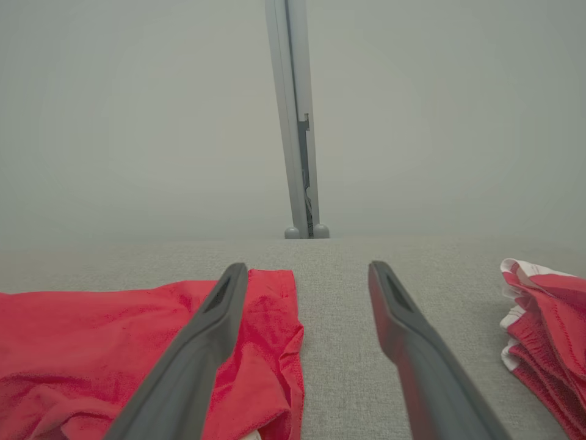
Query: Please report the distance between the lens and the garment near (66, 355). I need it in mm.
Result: 226 millimetres
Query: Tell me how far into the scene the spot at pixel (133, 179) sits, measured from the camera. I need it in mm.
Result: 770 millimetres
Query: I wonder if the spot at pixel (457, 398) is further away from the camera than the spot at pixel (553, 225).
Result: no
